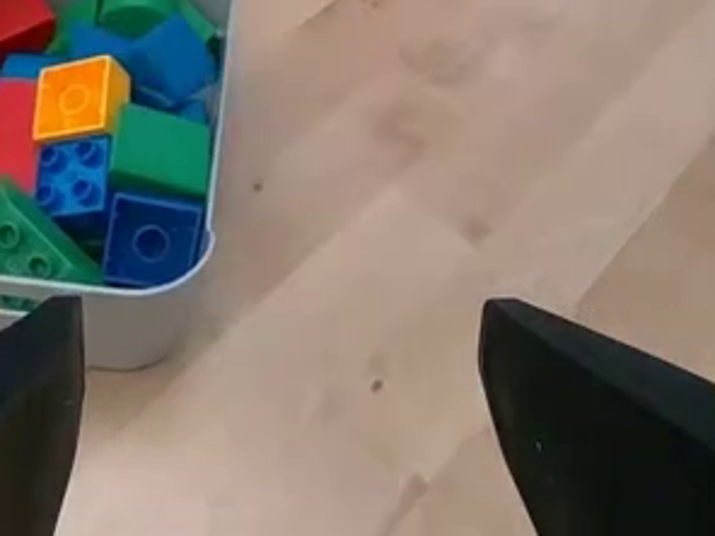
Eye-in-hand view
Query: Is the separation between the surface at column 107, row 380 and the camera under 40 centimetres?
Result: Yes
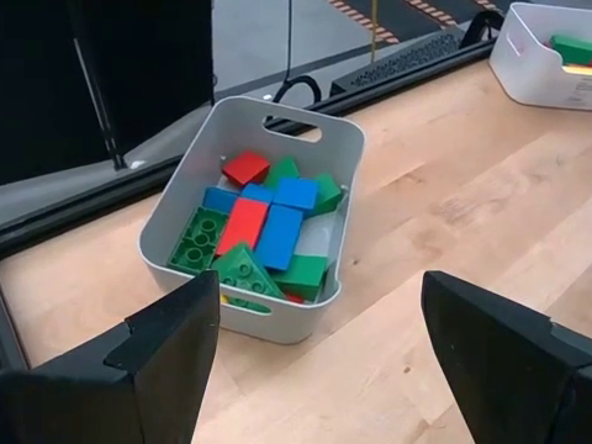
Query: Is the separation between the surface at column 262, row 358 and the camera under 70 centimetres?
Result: Yes
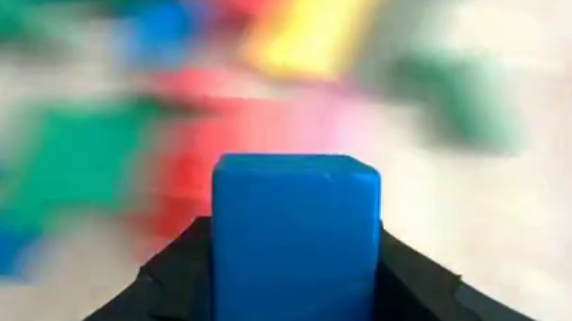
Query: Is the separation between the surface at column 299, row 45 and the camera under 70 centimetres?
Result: Yes
